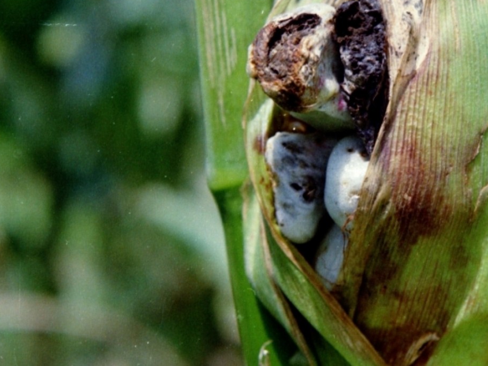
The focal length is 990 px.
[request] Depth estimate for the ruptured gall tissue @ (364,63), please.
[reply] 0.164 m
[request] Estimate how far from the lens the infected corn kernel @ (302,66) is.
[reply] 0.157 m
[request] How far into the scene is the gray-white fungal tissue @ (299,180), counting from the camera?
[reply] 0.169 m
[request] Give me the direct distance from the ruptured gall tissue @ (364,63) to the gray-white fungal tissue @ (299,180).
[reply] 0.023 m
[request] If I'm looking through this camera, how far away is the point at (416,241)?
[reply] 0.164 m
